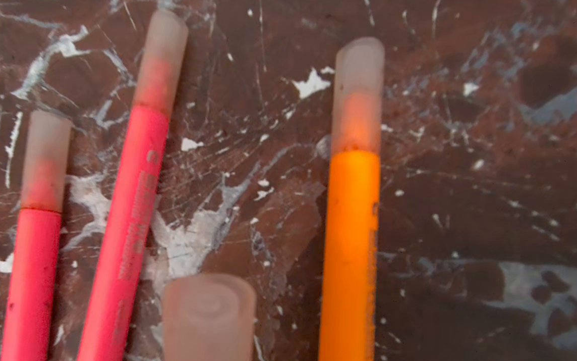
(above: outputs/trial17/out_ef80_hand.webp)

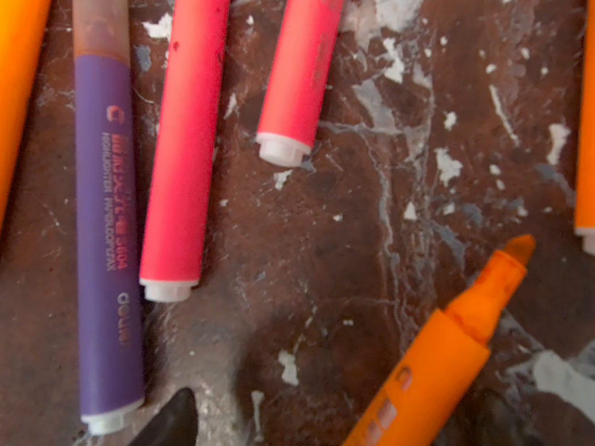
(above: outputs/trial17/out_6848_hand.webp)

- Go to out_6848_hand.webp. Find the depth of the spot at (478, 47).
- Depth: 100 mm.
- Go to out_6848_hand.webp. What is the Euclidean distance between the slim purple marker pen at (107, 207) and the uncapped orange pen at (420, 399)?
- Roughly 94 mm.
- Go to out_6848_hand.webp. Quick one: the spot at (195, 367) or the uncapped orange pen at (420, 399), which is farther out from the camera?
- Looks like the spot at (195, 367).
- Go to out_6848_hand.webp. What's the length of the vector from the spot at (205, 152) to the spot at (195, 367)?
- About 58 mm apart.
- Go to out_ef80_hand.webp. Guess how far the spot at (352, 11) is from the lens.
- I'd estimate 143 mm.
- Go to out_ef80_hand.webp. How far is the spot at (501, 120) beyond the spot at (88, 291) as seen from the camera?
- It's 23 mm farther away.
